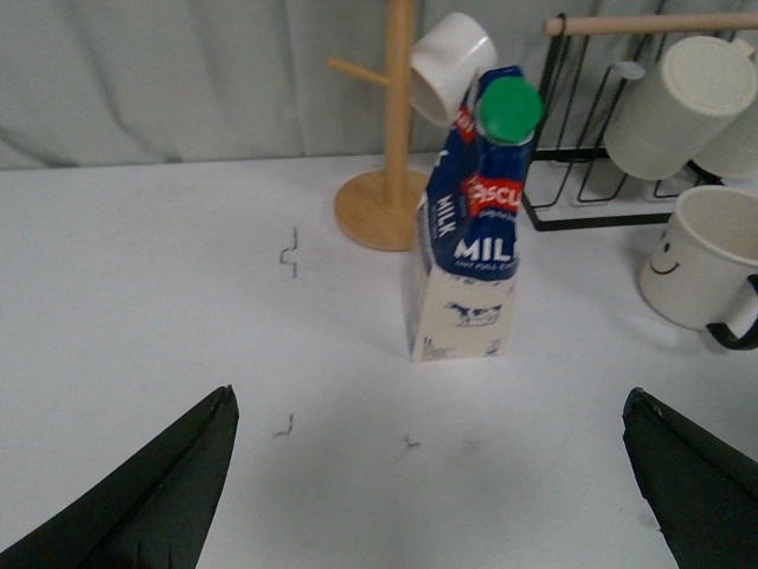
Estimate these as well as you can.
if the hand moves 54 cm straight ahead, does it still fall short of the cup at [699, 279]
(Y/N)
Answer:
N.
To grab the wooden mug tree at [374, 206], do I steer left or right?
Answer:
Left!
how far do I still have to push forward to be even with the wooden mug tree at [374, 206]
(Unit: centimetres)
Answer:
Roughly 37.9 cm.
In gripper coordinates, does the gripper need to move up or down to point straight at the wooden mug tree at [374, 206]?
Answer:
Shift down.
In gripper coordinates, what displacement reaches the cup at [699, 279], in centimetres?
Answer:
Go 23.4 cm to the right, 9.9 cm down and 23.3 cm forward.
